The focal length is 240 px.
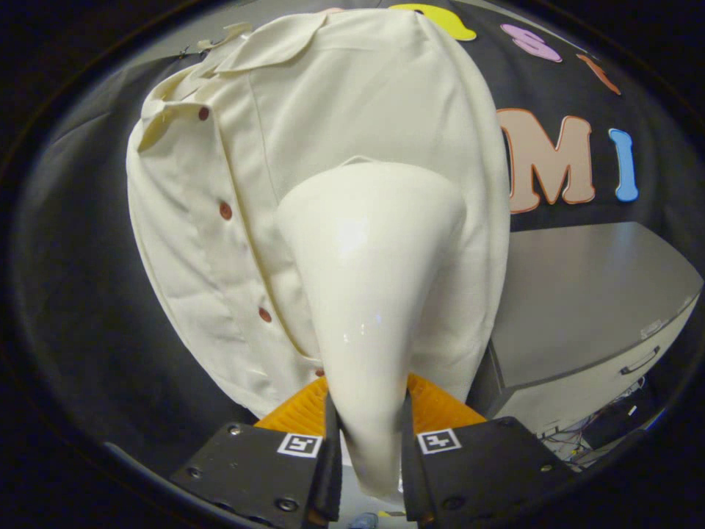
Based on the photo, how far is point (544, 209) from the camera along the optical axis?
0.482 m

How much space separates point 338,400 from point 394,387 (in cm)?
2.8

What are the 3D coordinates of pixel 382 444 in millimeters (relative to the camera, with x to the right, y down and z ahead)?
(12, 107, 86)

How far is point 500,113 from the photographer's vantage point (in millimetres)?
369

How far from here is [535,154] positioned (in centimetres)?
40.2

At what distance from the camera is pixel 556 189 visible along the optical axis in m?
0.436

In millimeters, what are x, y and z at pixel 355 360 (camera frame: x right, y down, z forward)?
(1, 48, 97)

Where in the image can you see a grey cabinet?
(595, 294)

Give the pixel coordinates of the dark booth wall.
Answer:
[73, 294]

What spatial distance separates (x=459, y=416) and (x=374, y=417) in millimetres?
39

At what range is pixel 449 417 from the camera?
0.246ft

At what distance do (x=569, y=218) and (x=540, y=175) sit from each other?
195mm

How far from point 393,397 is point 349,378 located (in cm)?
2.4

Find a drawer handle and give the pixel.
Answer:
[640, 361]

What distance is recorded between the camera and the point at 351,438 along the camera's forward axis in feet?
0.295

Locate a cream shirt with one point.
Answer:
(228, 147)

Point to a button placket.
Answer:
(232, 250)

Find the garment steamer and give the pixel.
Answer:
(371, 294)

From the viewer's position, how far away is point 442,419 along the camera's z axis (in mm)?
75

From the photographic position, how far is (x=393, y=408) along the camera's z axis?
0.091 meters
